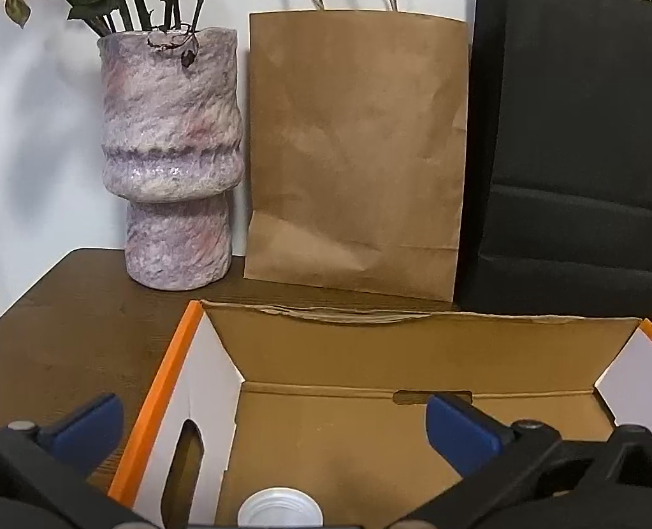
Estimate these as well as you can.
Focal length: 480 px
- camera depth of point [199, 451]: 8.8 inches
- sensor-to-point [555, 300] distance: 16.6 inches
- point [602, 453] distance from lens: 3.1 inches
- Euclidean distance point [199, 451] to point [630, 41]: 18.1 inches
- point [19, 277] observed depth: 22.2 inches
